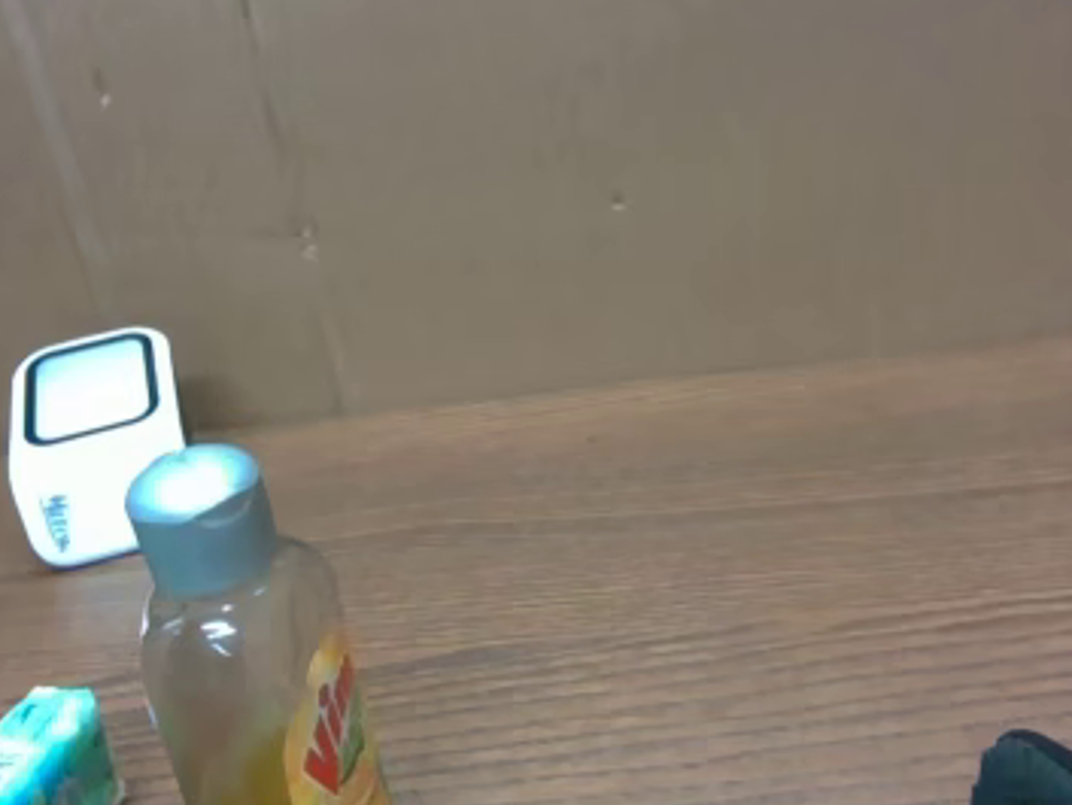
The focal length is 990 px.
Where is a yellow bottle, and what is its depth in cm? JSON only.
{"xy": [247, 657], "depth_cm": 22.8}
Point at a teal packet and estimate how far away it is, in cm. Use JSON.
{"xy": [50, 797], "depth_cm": 32.0}
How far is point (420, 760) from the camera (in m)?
0.359
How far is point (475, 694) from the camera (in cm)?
38.8
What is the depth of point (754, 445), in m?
0.537
